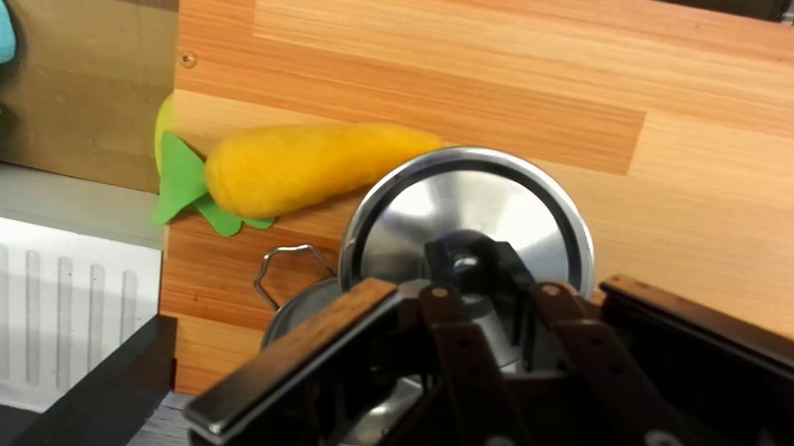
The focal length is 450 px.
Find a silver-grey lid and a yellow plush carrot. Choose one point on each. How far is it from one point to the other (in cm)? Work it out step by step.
Silver-grey lid: at (464, 188), depth ~ 17.9 cm
Yellow plush carrot: at (276, 168), depth ~ 19.8 cm
Gap in the image plane ~ 7.9 cm
Depth gap = 19.8 - 17.9 = 1.9 cm
Straight-line distance = sqrt(gap in the image plane**2 + depth gap**2) = sqrt(7.9**2 + 1.9**2) = 8.1 cm
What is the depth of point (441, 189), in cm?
17.9
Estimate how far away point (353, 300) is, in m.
0.121
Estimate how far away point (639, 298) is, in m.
0.118
